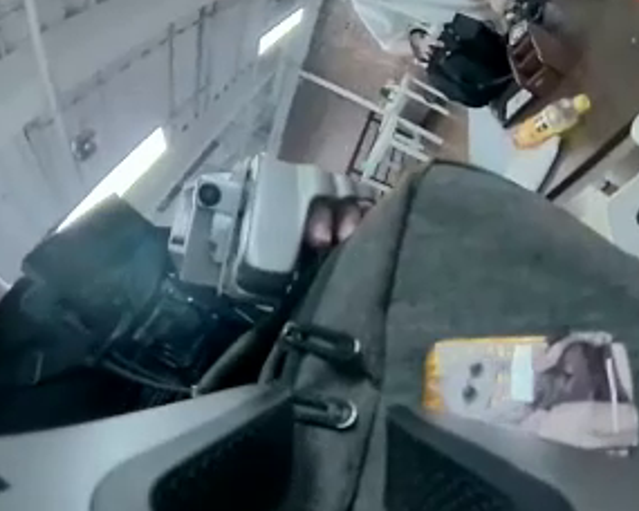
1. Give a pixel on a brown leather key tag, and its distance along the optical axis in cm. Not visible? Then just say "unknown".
unknown
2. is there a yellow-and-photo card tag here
yep
